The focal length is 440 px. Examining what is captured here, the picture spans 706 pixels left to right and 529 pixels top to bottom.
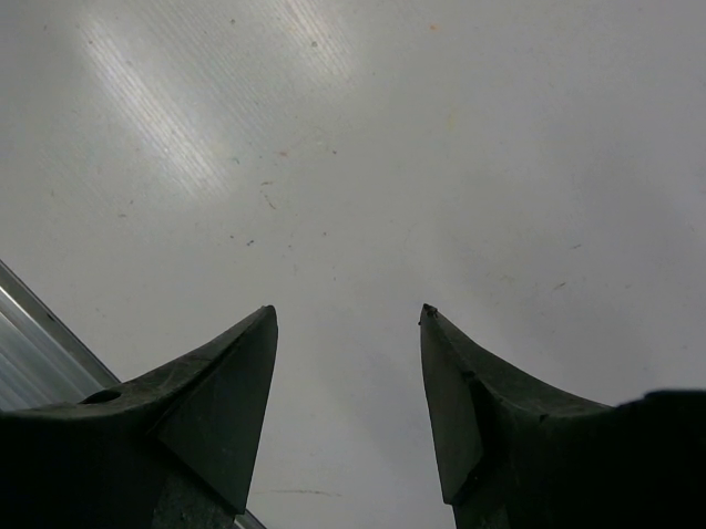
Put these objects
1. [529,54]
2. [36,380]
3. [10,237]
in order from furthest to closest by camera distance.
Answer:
[36,380] → [10,237] → [529,54]

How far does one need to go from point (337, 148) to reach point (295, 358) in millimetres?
188

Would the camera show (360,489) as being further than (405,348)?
Yes

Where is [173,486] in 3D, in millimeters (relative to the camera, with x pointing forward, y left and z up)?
(72, 30, -37)

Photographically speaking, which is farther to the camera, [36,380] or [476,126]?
[36,380]

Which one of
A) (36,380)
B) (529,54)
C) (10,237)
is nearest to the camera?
(529,54)

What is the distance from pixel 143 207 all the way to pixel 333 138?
0.550ft

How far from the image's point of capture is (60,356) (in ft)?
1.30

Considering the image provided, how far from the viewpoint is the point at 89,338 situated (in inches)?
15.45

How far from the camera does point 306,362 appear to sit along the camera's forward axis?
39.7cm

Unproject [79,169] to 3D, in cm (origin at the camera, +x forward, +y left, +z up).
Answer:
(35.7, 22.4, 7.7)

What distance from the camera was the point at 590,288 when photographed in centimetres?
37.8

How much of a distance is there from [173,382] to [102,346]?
36.8 cm

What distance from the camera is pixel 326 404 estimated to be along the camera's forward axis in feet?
1.34

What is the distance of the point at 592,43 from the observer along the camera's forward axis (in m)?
0.33

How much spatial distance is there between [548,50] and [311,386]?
345mm

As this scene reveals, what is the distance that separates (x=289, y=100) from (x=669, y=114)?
0.31 m

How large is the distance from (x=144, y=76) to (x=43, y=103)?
8.4cm

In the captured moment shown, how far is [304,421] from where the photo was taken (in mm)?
412

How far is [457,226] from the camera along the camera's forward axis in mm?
366

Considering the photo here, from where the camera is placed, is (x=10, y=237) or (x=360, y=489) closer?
(x=10, y=237)

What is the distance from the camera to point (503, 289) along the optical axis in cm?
37.9

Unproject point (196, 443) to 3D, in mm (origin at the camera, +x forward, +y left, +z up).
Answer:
(81, 29, -33)
